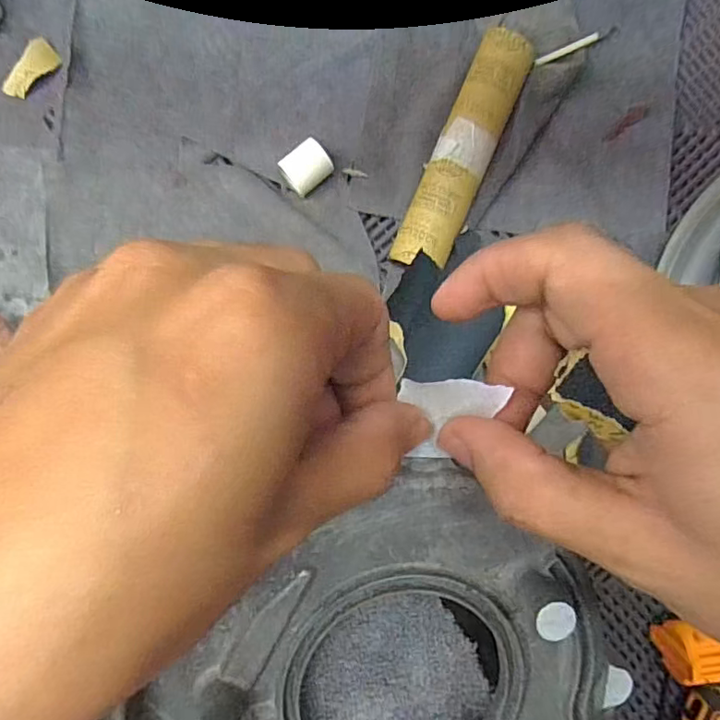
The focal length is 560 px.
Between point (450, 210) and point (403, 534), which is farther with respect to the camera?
point (450, 210)

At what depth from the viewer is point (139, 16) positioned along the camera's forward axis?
644mm

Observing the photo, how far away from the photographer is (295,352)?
10.2 cm

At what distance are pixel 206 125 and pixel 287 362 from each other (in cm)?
64.3

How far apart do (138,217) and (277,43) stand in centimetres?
26.6

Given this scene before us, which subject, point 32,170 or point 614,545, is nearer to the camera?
point 614,545

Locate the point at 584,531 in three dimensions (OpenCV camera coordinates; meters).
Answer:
(0.054, 0.041, 0.134)

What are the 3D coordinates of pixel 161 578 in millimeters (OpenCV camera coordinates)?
(-32, 35, 89)

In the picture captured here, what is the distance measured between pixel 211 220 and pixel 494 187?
1.117ft

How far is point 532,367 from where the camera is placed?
0.16m

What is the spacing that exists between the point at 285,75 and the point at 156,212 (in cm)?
22.6

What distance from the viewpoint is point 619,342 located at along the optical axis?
11.7 cm

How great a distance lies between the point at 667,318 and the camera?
113 millimetres

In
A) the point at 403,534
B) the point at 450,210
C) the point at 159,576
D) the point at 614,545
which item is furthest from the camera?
the point at 450,210

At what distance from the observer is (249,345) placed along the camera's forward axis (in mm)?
98

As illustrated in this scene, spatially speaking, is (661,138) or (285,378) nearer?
(285,378)

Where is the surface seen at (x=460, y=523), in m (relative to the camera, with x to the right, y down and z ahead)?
(0.031, 0.051, 0.172)

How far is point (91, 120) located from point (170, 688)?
655 millimetres

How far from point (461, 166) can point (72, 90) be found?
1.486 ft

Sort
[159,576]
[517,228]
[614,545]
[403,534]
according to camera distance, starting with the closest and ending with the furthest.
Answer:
[159,576] < [614,545] < [403,534] < [517,228]

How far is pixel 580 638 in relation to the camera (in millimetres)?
183

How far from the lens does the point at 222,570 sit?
0.10m

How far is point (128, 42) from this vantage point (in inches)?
25.32
